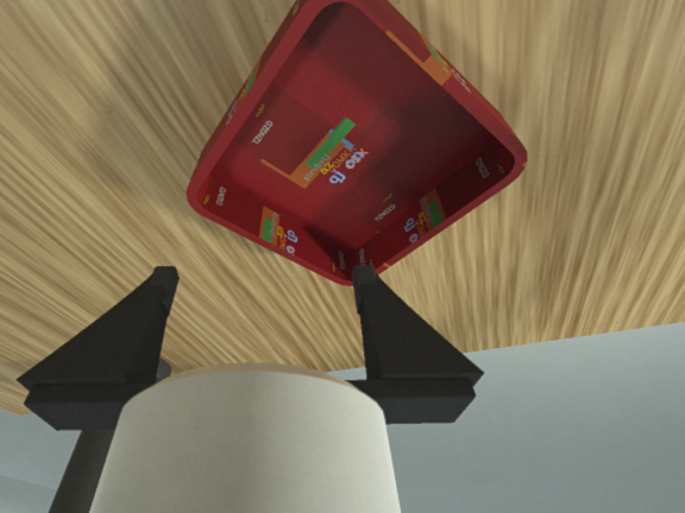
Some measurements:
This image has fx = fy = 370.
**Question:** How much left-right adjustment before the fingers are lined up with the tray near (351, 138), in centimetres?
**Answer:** 4.5 right

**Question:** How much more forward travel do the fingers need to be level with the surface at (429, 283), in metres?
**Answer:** 0.096

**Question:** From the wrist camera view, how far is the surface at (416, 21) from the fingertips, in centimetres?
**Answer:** 13.4

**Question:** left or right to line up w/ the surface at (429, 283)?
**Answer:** right

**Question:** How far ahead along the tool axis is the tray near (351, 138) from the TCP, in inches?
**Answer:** 3.7

